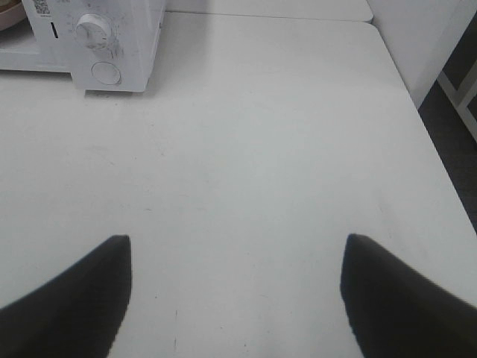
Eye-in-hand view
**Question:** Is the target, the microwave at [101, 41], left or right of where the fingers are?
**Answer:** Left.

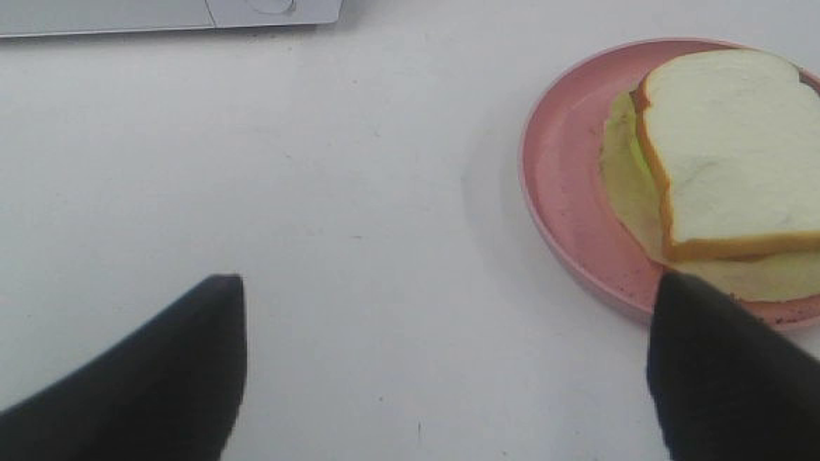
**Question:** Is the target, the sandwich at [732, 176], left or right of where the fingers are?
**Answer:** Right.

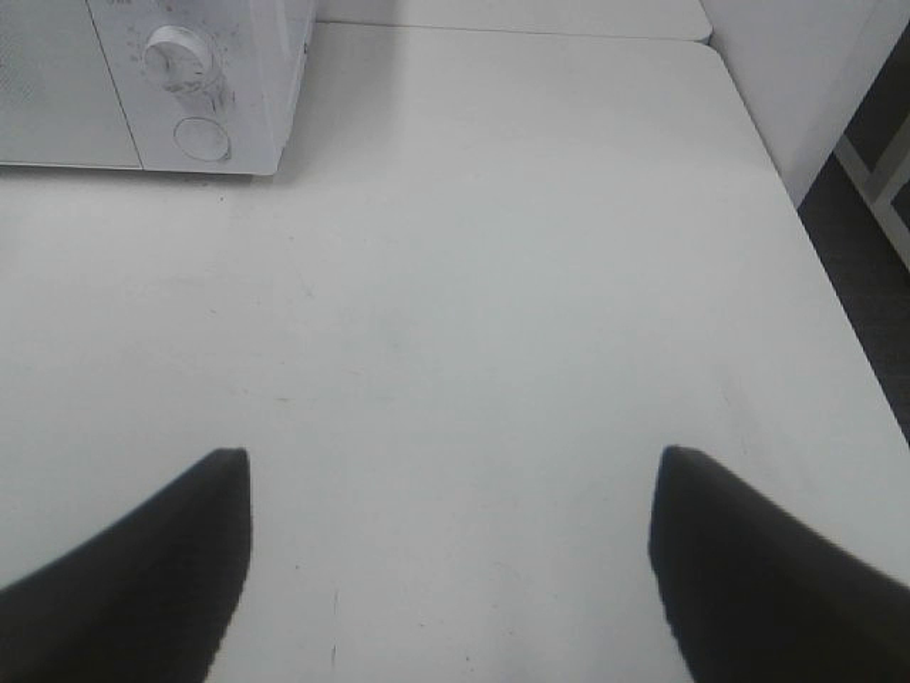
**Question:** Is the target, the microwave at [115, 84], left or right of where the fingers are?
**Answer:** Left.

